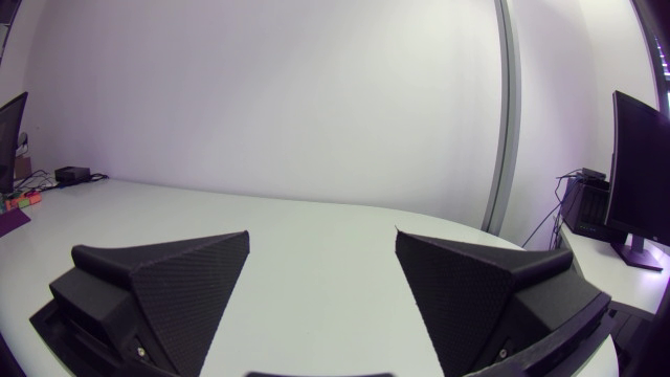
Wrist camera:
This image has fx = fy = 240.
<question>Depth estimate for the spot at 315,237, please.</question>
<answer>20.7 inches.</answer>
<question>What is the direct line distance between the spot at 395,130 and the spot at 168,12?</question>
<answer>39.1 inches.</answer>
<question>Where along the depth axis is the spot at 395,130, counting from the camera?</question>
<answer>29.5 inches.</answer>
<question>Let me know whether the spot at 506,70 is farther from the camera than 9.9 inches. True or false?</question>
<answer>True.</answer>
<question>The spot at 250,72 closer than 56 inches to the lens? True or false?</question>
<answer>True.</answer>
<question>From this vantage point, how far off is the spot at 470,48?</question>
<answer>26.8 inches.</answer>
